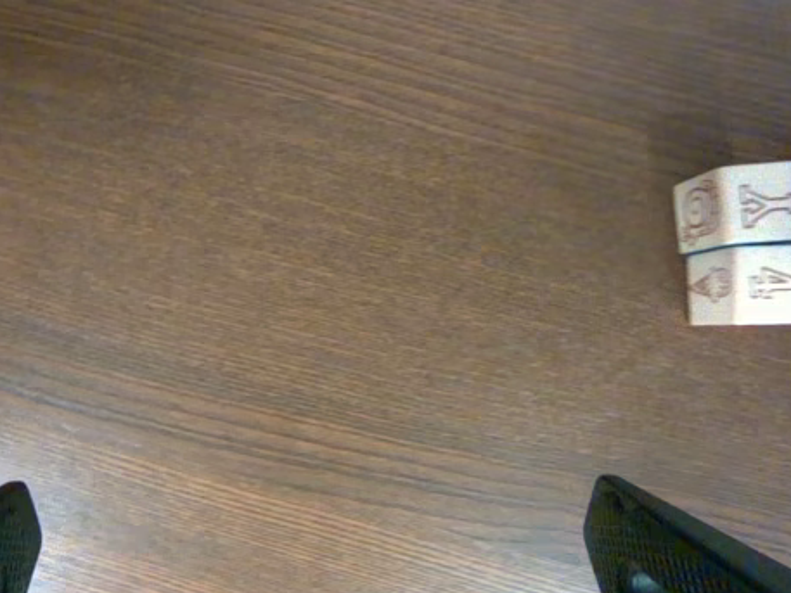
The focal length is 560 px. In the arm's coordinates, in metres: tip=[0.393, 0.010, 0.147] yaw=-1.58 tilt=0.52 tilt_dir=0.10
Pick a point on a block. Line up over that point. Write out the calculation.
Block: at (752, 282)
Where the gripper would land: (335, 410)
Error right in the picture ≈ 0.160 m
Error up in the picture ≈ 0.053 m
Picture right, in the arm's axes = (cos(yaw), sin(yaw)) = (cos(-1.58), sin(-1.58)) = (-0.009, -1.000)
Picture up, in the arm's axes = (-sin(yaw), cos(yaw)) = (1.000, -0.009)
Move = error right × picture right + error up × picture up = 0.160 × (-0.009, -1.000) + 0.053 × (1.000, -0.009) = (0.052, -0.160) m
Target = tip + move = (0.393, 0.010) + (0.052, -0.160) = (0.445, -0.150) m
Length of the move = √(0.052² + (-0.160)²) = 0.168 m
Lined up before moving (within 0.02 m)? 0.168 ≥ 0.02, so no
